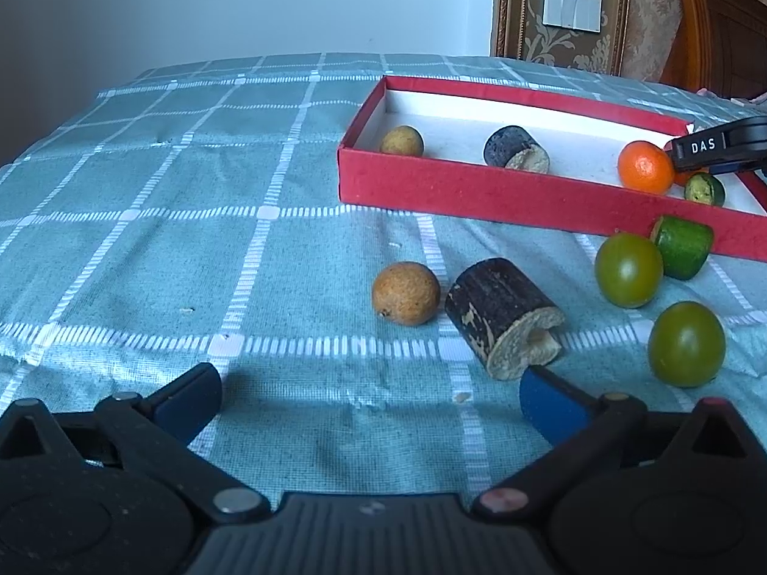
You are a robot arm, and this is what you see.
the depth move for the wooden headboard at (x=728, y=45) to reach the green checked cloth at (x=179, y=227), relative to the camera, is closer
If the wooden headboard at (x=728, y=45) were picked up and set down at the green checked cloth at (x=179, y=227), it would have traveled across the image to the left.
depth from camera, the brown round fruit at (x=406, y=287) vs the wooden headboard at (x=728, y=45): closer
